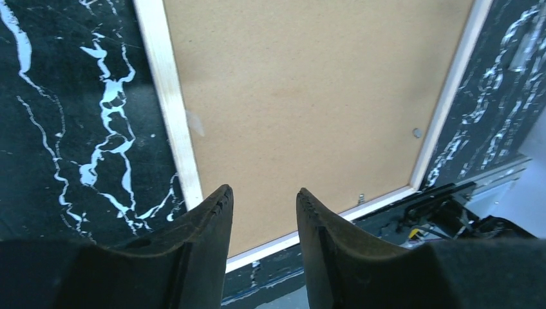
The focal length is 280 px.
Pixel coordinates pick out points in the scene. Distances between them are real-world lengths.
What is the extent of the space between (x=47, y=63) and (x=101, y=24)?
0.041 metres

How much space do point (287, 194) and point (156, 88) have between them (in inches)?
7.17

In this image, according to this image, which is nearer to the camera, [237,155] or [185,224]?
[185,224]

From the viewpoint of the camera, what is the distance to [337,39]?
0.236 m

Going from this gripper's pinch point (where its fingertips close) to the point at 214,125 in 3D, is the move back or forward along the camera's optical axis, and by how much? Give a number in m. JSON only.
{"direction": "forward", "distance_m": 0.079}

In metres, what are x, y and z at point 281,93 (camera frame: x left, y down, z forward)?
(-0.012, -0.055, 0.240)

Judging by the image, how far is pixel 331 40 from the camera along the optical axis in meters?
0.234

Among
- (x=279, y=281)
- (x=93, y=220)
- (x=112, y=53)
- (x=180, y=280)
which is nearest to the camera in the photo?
(x=180, y=280)

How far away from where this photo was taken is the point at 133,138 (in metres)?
0.216

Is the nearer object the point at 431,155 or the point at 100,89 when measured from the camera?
the point at 100,89

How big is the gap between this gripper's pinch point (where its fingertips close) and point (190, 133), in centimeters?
10.1

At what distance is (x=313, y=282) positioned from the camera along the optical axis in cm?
9.4

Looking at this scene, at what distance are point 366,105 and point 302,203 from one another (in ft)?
0.683

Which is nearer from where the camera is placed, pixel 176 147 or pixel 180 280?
pixel 180 280

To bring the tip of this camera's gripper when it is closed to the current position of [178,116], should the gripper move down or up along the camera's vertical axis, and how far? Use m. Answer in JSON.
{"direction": "up", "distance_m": 0.048}

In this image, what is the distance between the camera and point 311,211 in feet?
0.347

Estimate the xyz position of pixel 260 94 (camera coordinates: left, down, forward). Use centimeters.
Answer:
(0.6, -5.2, 23.2)

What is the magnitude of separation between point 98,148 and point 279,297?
1.247 ft

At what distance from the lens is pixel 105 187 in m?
0.227

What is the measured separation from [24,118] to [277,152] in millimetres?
194

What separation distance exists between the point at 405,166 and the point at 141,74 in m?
0.354

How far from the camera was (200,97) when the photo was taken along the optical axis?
0.210 m

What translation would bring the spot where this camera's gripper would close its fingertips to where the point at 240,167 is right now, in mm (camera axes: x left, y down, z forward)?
(24, -8, 114)

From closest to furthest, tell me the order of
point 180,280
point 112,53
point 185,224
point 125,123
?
point 180,280 → point 185,224 → point 112,53 → point 125,123

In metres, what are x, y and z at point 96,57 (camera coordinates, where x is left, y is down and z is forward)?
(0.110, -0.064, 0.178)

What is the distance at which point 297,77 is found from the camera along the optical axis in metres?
0.239

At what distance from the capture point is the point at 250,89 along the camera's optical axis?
225mm
